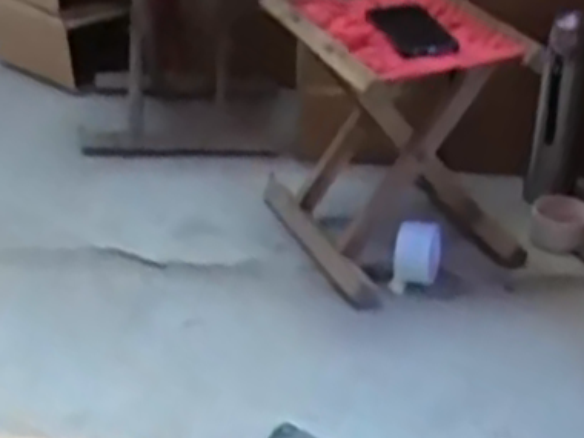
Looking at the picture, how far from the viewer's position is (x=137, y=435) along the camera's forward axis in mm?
1150

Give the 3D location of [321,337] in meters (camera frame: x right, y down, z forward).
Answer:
(0.036, 0.142, 1.259)

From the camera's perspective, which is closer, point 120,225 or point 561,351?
point 561,351

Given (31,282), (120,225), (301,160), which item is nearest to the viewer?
(31,282)

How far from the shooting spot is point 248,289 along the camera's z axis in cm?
137.4

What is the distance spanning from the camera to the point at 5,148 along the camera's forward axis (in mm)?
1686

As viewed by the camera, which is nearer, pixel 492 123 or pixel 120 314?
pixel 120 314

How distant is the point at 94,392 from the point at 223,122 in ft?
2.439

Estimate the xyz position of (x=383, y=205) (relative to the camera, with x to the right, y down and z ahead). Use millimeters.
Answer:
(135, -20, 1549)

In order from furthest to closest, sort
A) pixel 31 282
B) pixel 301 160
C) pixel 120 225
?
1. pixel 301 160
2. pixel 120 225
3. pixel 31 282

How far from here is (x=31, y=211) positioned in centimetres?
157.5

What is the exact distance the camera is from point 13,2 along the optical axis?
212.2 centimetres

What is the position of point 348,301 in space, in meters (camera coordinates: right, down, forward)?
(0.071, 0.105, 1.324)

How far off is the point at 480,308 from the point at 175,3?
0.785 metres

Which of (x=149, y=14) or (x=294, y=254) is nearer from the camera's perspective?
(x=294, y=254)

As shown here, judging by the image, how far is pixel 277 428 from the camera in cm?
110.0

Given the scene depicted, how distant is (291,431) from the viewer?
3.598 feet

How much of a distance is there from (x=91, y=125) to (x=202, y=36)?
239mm

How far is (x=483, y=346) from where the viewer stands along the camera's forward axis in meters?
1.252

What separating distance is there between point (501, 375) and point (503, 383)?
14mm

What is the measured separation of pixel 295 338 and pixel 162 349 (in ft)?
0.521

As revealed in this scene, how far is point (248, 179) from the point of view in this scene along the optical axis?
5.589ft

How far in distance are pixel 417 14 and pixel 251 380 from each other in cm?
62.8
